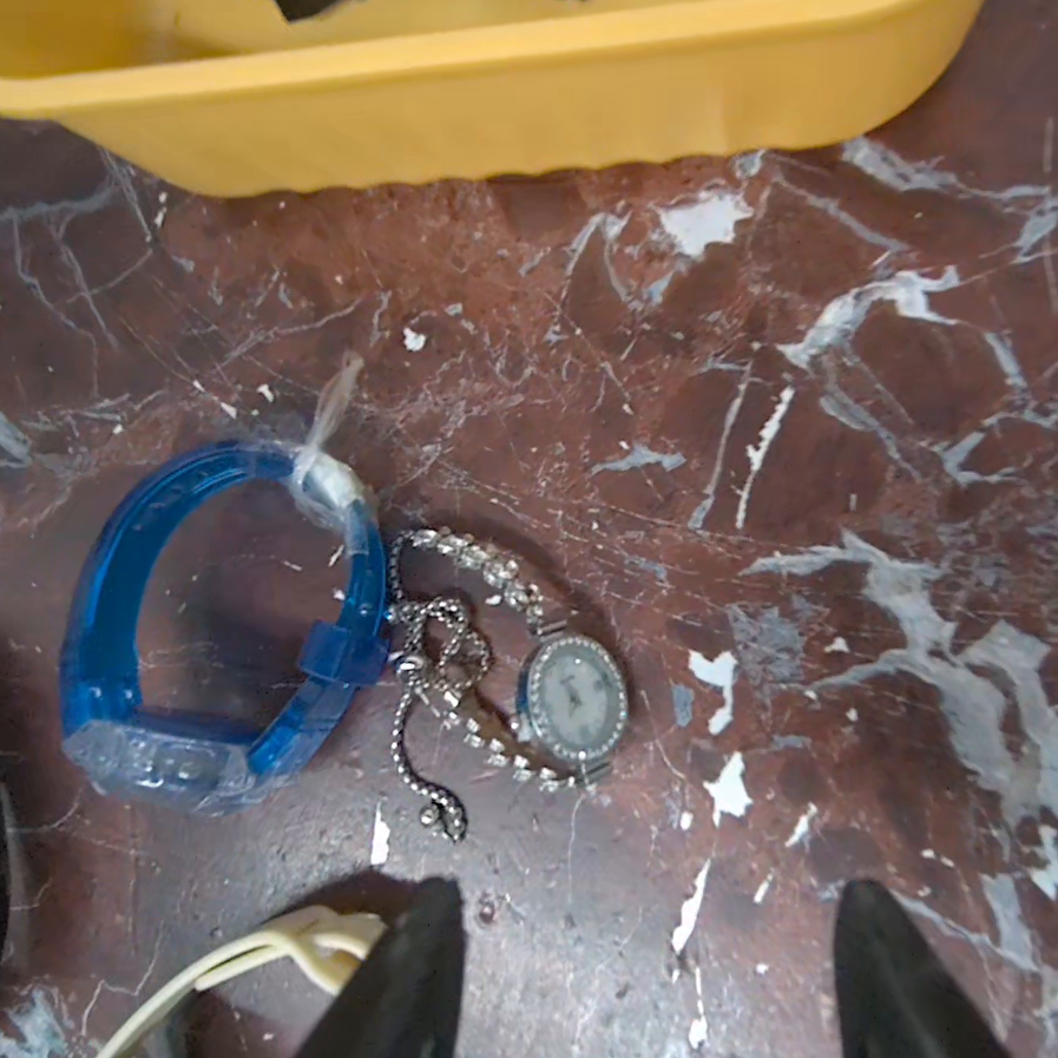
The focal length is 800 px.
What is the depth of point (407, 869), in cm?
18.6
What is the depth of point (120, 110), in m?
0.153
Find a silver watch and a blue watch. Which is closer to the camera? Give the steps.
Silver watch: at (575, 704), depth ≈ 17.2 cm
Blue watch: at (221, 632), depth ≈ 20.3 cm
Comparison: 17.2 < 20.3
Closer: silver watch
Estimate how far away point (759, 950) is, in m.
0.171
